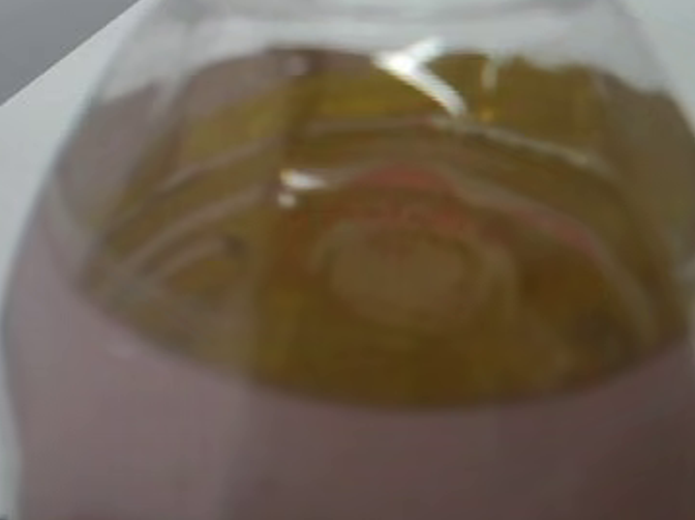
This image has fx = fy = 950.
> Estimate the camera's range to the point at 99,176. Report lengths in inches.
around 16.7in
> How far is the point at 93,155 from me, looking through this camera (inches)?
around 17.3in
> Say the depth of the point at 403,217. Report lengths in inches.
around 14.6in
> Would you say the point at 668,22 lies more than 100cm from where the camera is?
no
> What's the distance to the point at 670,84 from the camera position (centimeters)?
around 37.3cm
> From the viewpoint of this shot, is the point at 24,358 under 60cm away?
yes
